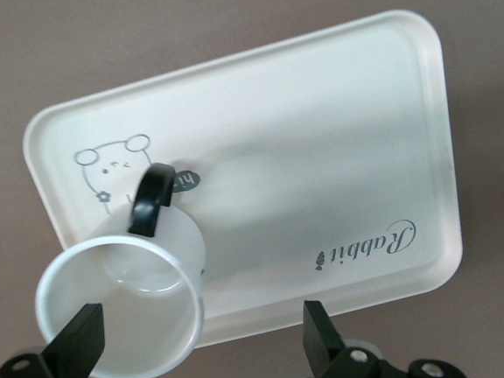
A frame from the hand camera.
Which half of the photo should I crop off to keep the thin black handle @ column 155, row 190, right or left? -> right
Of right or left, which half of the picture contains the cup @ column 141, row 271? -> left
